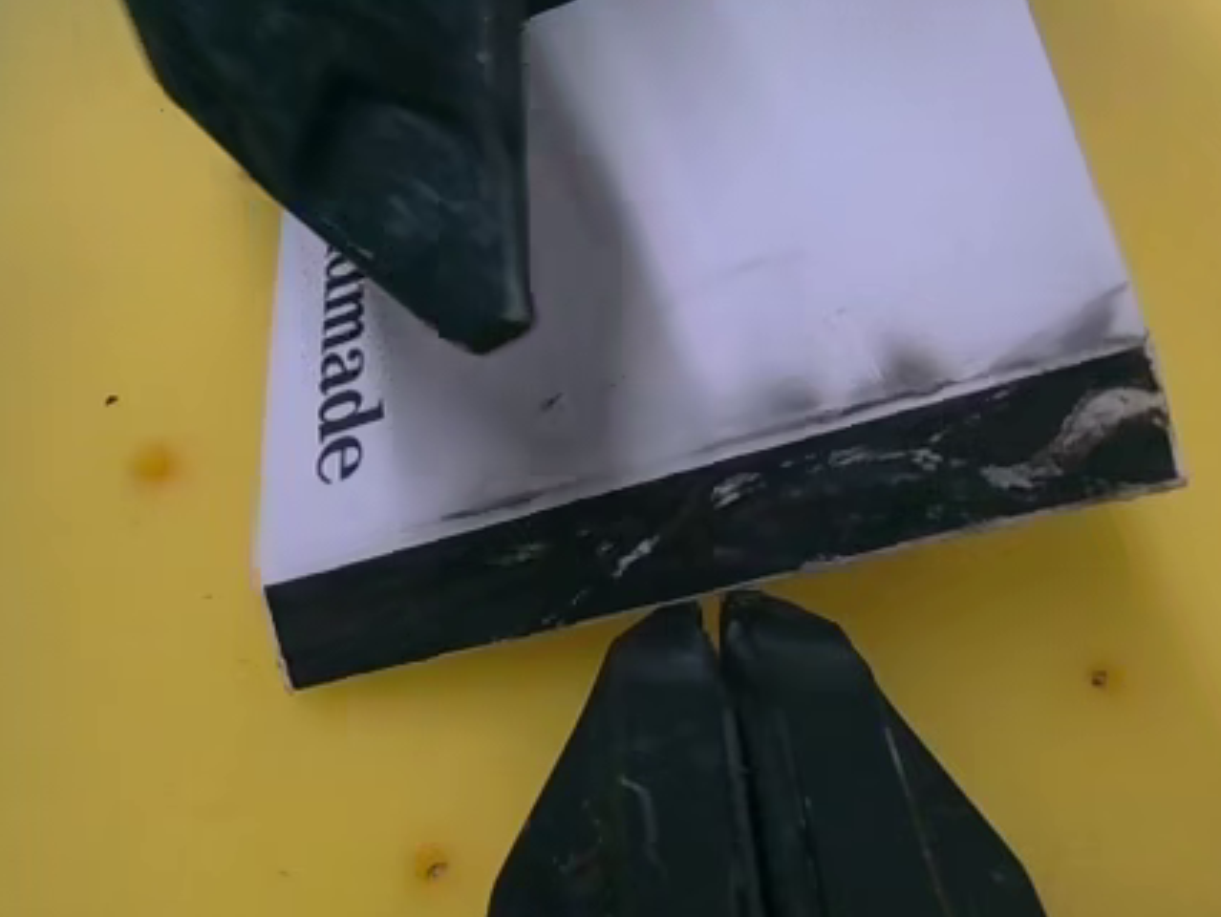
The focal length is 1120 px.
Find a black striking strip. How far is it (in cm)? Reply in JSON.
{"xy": [1076, 434], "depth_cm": 9.1}
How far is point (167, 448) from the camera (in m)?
0.132
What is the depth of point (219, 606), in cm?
12.1
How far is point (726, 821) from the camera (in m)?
0.065
